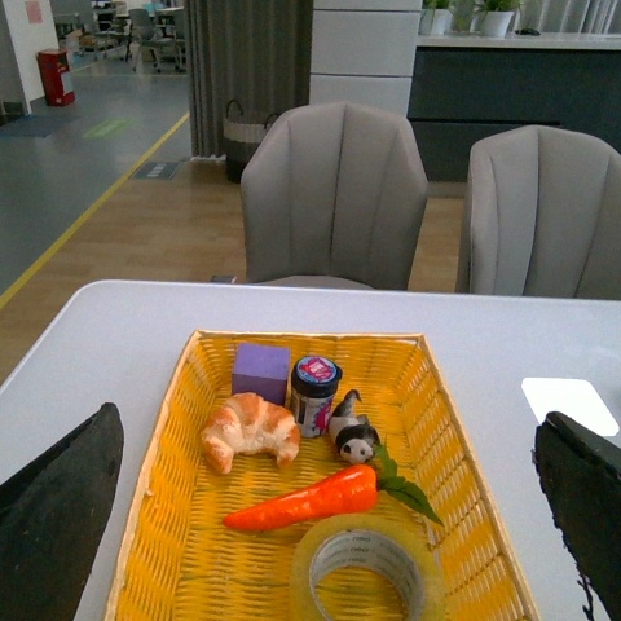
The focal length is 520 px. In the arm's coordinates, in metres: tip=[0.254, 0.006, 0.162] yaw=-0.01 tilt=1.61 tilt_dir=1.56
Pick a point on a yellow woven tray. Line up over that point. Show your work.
Yellow woven tray: at (155, 519)
Spot straight below the gripper: below the picture
Error right in the picture ~ -0.098 m
Error up in the picture ~ 0.206 m
Picture right, in the arm's axes = (cos(yaw), sin(yaw)) = (cos(-0.01), sin(-0.01)) = (1.000, -0.010)
Picture up, in the arm's axes = (-sin(yaw), cos(yaw)) = (0.010, 1.000)
Move = error right * picture right + error up * picture up = -0.098 * (1.000, -0.010) + 0.206 * (0.010, 1.000) = (-0.096, 0.207) m
Target = tip + move = (0.254, 0.006) + (-0.096, 0.207) = (0.158, 0.213) m
Distance to move = sqrt((-0.096)**2 + 0.207**2) = 0.228 m
Lined up before the move (within 0.02 m)? 0.228 >= 0.02, so no
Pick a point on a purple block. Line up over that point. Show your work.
Purple block: at (261, 373)
Spot straight below the gripper: below the picture
Error right in the picture ~ -0.019 m
Error up in the picture ~ 0.365 m
Picture right, in the arm's axes = (cos(yaw), sin(yaw)) = (cos(-0.01), sin(-0.01)) = (1.000, -0.010)
Picture up, in the arm's axes = (-sin(yaw), cos(yaw)) = (0.010, 1.000)
Move = error right * picture right + error up * picture up = -0.019 * (1.000, -0.010) + 0.365 * (0.010, 1.000) = (-0.015, 0.365) m
Target = tip + move = (0.254, 0.006) + (-0.015, 0.365) = (0.239, 0.371) m
Distance to move = sqrt((-0.015)**2 + 0.365**2) = 0.365 m
Lined up before the move (within 0.02 m)? 0.365 >= 0.02, so no
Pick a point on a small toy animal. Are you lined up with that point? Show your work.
Small toy animal: at (355, 441)
Spot straight below the gripper: below the picture
Error right in the picture ~ 0.073 m
Error up in the picture ~ 0.305 m
Picture right, in the arm's axes = (cos(yaw), sin(yaw)) = (cos(-0.01), sin(-0.01)) = (1.000, -0.010)
Picture up, in the arm's axes = (-sin(yaw), cos(yaw)) = (0.010, 1.000)
Move = error right * picture right + error up * picture up = 0.073 * (1.000, -0.010) + 0.305 * (0.010, 1.000) = (0.076, 0.304) m
Target = tip + move = (0.254, 0.006) + (0.076, 0.304) = (0.330, 0.310) m
Distance to move = sqrt(0.076**2 + 0.304**2) = 0.313 m
Lined up (within 0.02 m)? 0.313 >= 0.02, so no
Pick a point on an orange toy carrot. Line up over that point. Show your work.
Orange toy carrot: at (304, 502)
Spot straight below the gripper: below the picture
Error right in the picture ~ 0.023 m
Error up in the picture ~ 0.238 m
Picture right, in the arm's axes = (cos(yaw), sin(yaw)) = (cos(-0.01), sin(-0.01)) = (1.000, -0.010)
Picture up, in the arm's axes = (-sin(yaw), cos(yaw)) = (0.010, 1.000)
Move = error right * picture right + error up * picture up = 0.023 * (1.000, -0.010) + 0.238 * (0.010, 1.000) = (0.025, 0.238) m
Target = tip + move = (0.254, 0.006) + (0.025, 0.238) = (0.279, 0.244) m
Distance to move = sqrt(0.025**2 + 0.238**2) = 0.239 m
Lined up before the move (within 0.02 m)? 0.239 >= 0.02, so no
